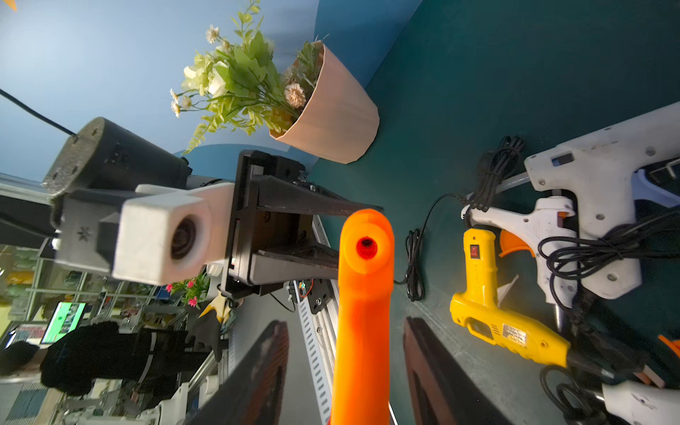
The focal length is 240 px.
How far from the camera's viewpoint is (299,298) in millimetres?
562

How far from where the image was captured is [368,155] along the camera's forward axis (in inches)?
20.91

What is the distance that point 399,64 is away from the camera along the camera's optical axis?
54.4 cm

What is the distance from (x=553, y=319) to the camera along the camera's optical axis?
0.792 ft

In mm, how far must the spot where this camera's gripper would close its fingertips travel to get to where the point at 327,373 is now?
421

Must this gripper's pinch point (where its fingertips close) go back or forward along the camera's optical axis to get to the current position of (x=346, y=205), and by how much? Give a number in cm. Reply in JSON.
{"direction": "forward", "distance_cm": 4.9}

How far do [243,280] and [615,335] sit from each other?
1.048ft

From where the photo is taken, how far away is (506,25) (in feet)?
1.230

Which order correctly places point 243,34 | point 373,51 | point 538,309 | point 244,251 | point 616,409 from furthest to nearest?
point 373,51, point 243,34, point 538,309, point 616,409, point 244,251

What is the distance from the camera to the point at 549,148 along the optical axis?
0.287 meters

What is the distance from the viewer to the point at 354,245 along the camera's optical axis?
0.319 ft

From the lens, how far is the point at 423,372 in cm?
8.1

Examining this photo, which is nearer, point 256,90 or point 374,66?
point 256,90

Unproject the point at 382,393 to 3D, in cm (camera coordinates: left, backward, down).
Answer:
(-1.7, -9.3, 6.9)

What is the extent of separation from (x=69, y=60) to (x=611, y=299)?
88.8 cm

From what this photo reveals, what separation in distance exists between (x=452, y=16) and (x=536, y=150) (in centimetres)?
32.7

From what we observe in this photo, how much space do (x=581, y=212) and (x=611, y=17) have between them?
233 mm

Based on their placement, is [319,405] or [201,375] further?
[201,375]

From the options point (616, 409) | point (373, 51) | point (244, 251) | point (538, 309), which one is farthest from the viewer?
point (373, 51)

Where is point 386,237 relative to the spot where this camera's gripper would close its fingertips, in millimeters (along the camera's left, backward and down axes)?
(-14, -3, -38)

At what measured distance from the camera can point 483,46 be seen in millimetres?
395

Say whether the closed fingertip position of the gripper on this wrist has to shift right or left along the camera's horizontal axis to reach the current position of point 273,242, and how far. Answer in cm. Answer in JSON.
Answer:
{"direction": "left", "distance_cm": 5.3}

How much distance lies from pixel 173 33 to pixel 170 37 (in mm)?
11

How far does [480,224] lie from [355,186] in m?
0.275

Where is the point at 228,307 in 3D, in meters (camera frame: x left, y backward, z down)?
(0.365, -0.787, 0.318)

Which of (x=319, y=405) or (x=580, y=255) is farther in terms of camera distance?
(x=319, y=405)

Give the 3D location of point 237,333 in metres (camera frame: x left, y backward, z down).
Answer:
(0.322, -0.758, 0.383)
